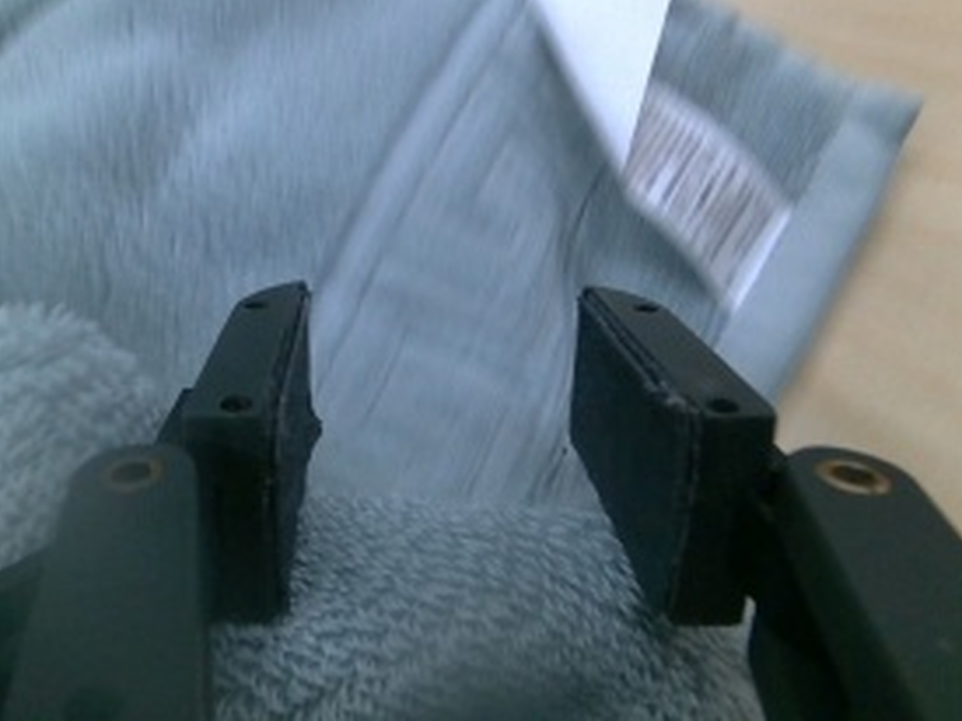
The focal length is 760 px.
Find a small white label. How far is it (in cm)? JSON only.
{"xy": [701, 187], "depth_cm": 17.1}
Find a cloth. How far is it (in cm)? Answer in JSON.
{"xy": [222, 99], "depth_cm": 20.2}
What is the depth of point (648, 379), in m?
0.081
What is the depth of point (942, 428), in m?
0.138
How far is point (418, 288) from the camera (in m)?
0.171
